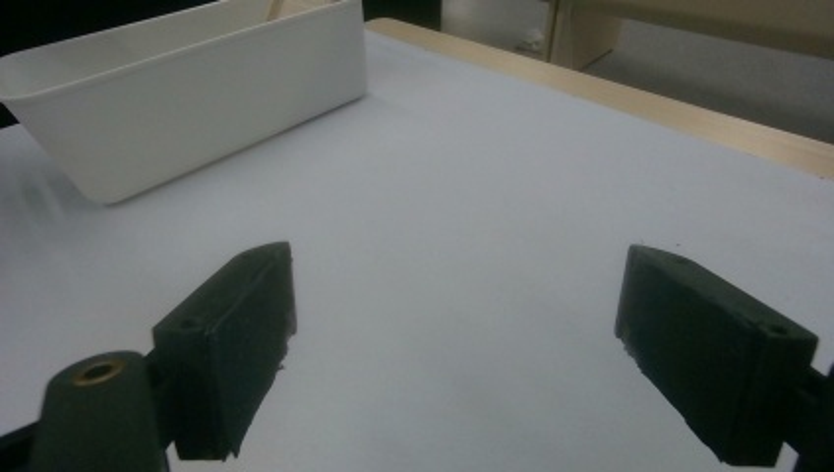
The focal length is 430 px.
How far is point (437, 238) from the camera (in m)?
0.281
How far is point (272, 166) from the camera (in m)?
0.354
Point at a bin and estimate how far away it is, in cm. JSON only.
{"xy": [197, 89], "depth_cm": 32.1}
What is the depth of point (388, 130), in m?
0.381
